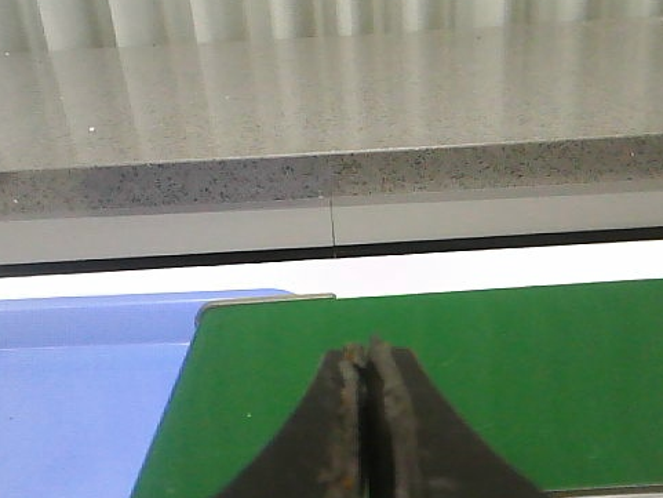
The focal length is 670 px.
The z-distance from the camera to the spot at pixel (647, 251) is 52 centimetres.
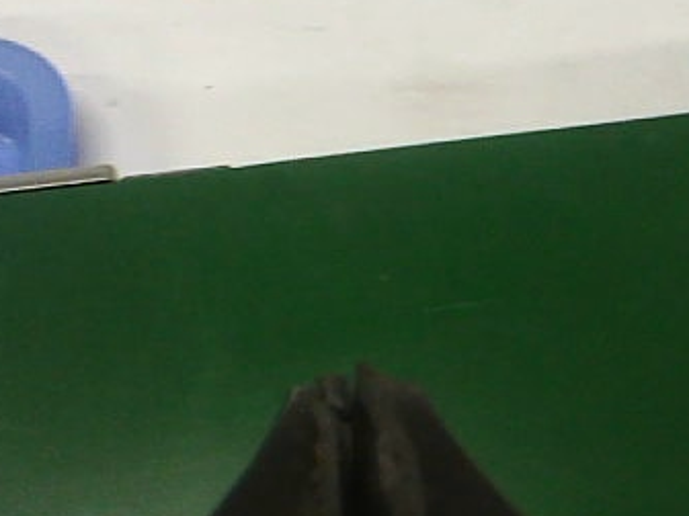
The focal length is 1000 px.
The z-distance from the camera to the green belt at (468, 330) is 27 centimetres.
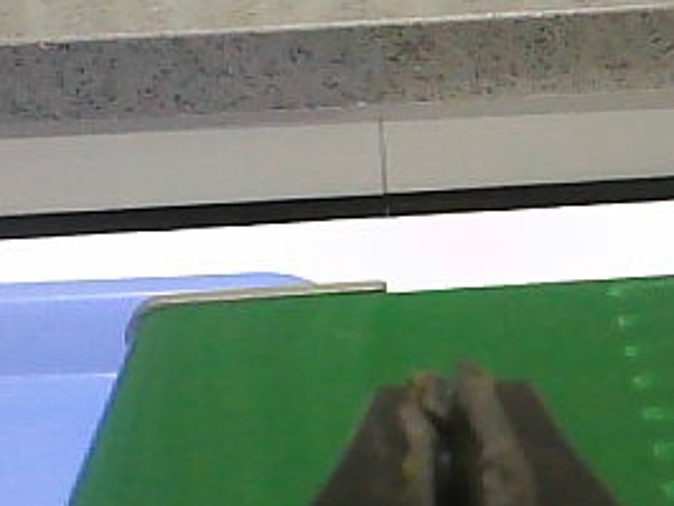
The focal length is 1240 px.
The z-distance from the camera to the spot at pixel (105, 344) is 47 centimetres.
